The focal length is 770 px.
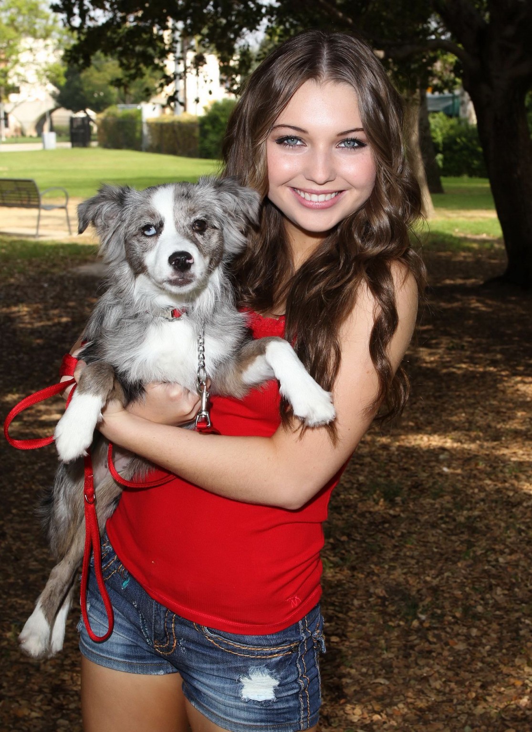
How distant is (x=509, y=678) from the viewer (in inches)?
167

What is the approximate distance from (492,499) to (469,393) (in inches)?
95.3

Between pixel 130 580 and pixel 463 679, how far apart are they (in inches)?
103

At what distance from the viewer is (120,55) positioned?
1228 centimetres

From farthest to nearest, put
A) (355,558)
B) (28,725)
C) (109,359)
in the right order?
(355,558) > (28,725) > (109,359)

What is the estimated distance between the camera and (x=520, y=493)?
20.4 feet

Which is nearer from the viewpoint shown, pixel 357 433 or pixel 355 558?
pixel 357 433

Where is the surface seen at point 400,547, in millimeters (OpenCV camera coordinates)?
(953, 1286, 5473)

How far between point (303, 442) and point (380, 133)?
0.99 meters

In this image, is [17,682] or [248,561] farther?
[17,682]

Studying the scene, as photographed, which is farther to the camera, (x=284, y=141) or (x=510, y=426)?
(x=510, y=426)

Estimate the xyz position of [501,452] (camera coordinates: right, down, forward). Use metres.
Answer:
(2.10, 0.77, 6.91)

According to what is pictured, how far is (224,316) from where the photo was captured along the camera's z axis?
3.19 m

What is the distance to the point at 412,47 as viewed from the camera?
10633 mm

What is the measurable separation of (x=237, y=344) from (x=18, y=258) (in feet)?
42.1

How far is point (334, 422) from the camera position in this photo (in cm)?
220

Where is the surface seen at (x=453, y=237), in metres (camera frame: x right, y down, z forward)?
(4.53, -3.13, 18.70)

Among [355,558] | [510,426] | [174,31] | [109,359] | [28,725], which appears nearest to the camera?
[109,359]

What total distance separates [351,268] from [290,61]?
70 cm

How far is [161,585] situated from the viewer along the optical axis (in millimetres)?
2266

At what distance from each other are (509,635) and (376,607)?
804 mm

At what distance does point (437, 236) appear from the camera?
18672 mm

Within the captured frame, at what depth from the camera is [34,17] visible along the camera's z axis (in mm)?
66562
